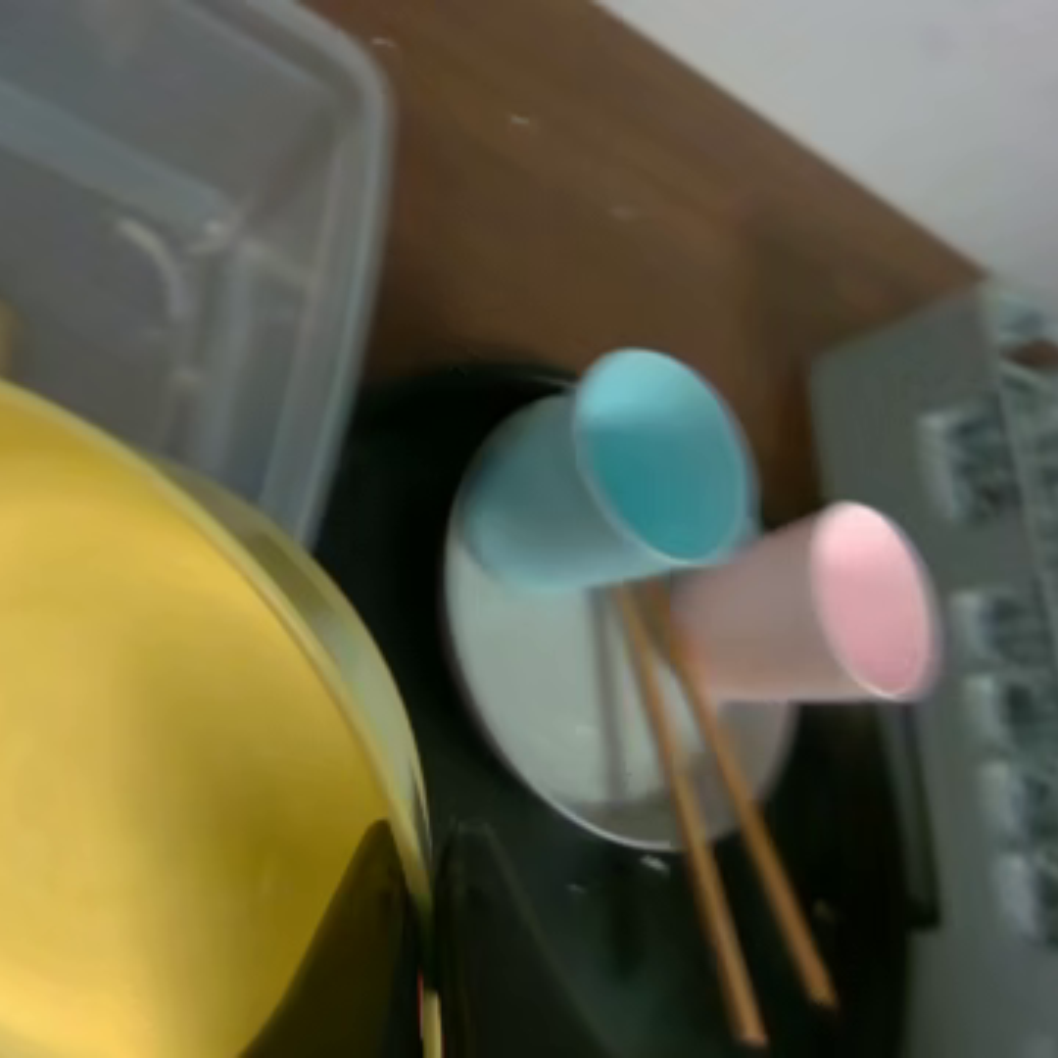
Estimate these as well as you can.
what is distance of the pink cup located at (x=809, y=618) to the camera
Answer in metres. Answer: 0.343 m
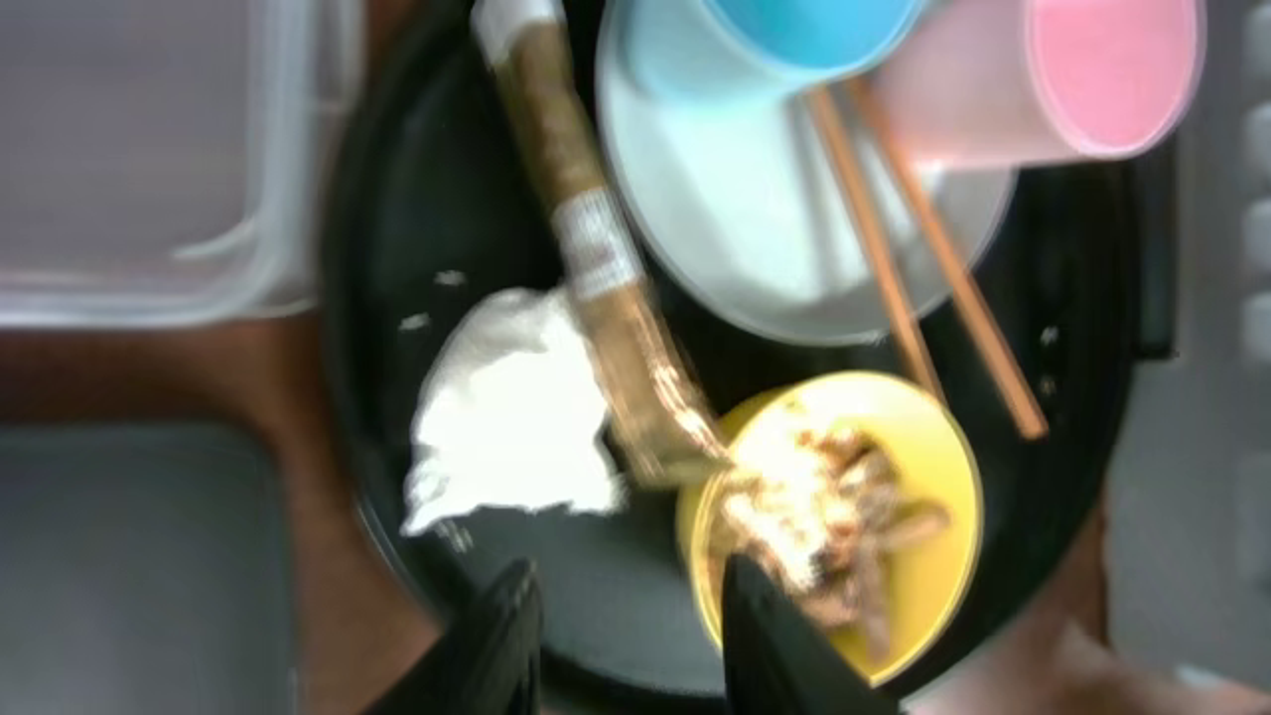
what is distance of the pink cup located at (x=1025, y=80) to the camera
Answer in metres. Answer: 0.197 m
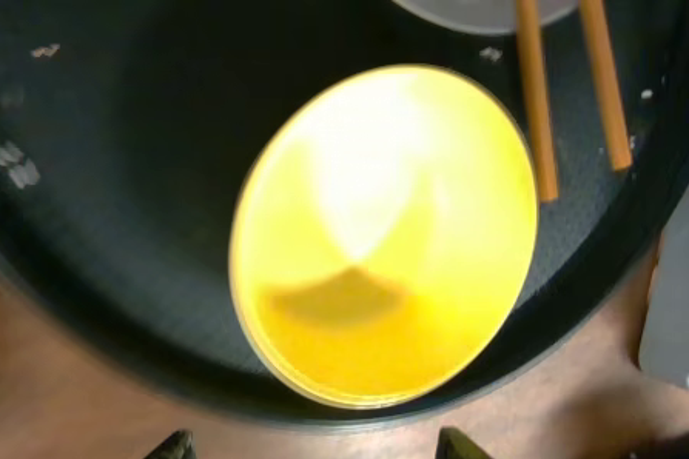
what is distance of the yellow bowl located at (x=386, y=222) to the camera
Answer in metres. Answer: 0.215 m
